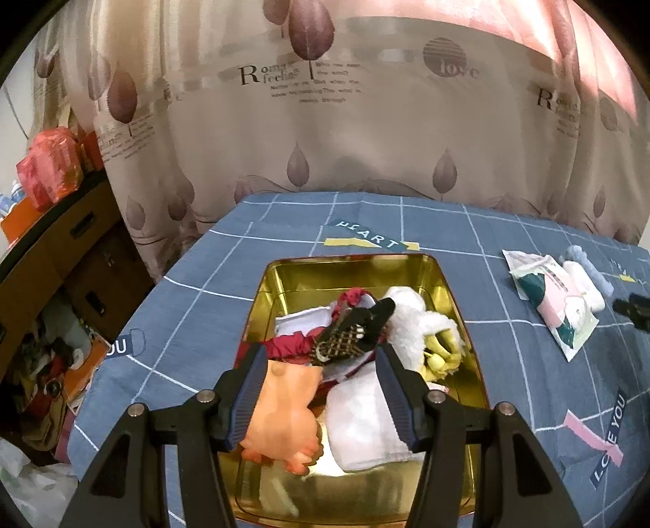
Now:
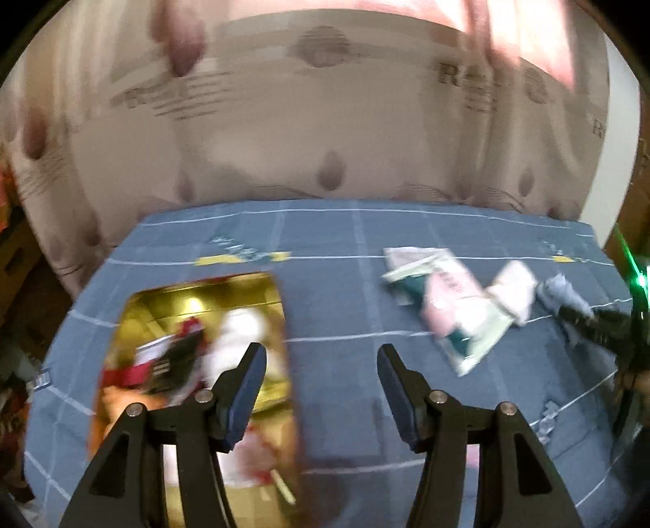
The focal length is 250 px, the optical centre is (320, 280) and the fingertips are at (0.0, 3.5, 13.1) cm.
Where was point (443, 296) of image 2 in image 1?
[555, 293]
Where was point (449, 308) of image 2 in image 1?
[559, 304]
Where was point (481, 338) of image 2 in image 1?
[579, 332]
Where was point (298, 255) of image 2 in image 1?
[426, 246]
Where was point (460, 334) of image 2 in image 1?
[566, 327]
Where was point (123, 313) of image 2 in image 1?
[261, 280]
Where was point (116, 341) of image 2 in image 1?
[253, 308]
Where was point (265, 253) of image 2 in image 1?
[394, 242]
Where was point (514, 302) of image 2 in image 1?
[598, 307]
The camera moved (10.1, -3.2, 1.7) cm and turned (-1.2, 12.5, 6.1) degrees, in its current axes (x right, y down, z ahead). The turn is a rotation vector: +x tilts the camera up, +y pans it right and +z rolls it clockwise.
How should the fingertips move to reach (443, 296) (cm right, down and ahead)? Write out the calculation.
In image 1: (555, 293)
Lens distortion: too large to triangulate
Estimated depth ≈ 23.0 cm
Right of the camera ≈ 12.4 cm
Down from the camera ≈ 1.6 cm
Offset = (right, down, depth) − fingertips = (12.4, 1.6, 23.0) − (0.0, 3.5, 13.1) = (12.4, -1.9, 9.9) cm
Between the fingers? no
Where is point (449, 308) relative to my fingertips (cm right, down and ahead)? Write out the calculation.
In image 1: (559, 304)
Lens distortion: too large to triangulate
Estimated depth ≈ 22.2 cm
Right of the camera ≈ 12.7 cm
Down from the camera ≈ 2.8 cm
Offset = (right, down, depth) − fingertips = (12.7, 2.8, 22.2) − (0.0, 3.5, 13.1) = (12.7, -0.7, 9.1) cm
Between the fingers? no
